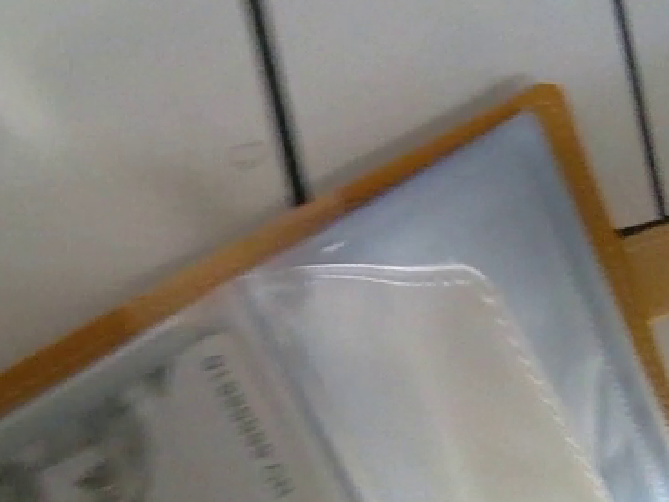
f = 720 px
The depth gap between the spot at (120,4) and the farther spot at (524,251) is 0.028 m.
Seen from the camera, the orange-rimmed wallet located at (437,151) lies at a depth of 0.142 m.
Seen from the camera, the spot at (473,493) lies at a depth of 0.127 m.
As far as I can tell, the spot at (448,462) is 0.125 m from the camera.
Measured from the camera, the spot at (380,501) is 0.118 m away.
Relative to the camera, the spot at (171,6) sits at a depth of 0.120 m.
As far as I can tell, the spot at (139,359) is 0.108 m from the camera.
